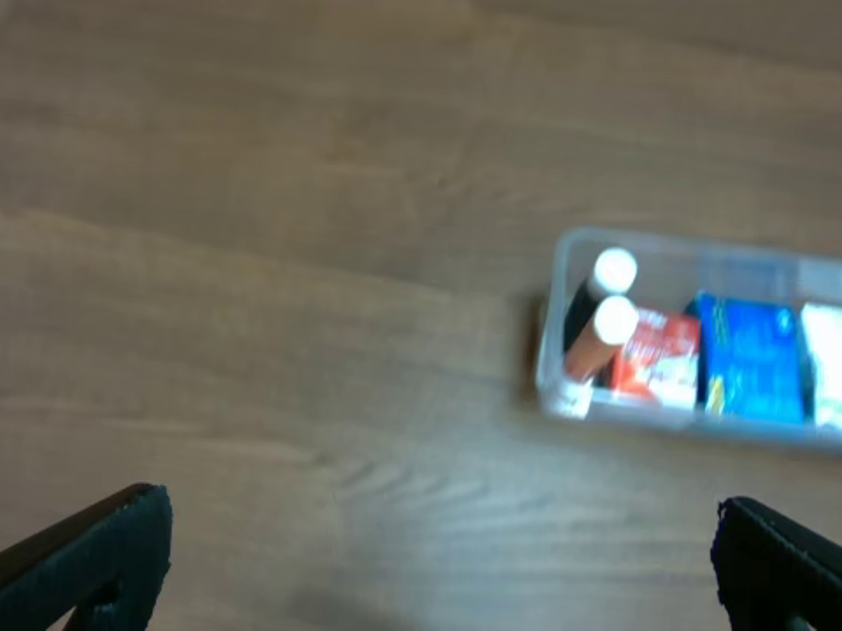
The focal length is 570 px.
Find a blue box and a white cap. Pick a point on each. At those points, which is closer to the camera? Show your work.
Blue box: pixel (748, 330), depth ≈ 47.8 cm
White cap: pixel (616, 318), depth ≈ 36.1 cm
Compare the depths: 36.1 < 47.8
Closer: white cap
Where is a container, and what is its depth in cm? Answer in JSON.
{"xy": [686, 265], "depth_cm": 45.7}
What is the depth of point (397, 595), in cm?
42.2
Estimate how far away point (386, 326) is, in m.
0.503
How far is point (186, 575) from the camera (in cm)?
41.9
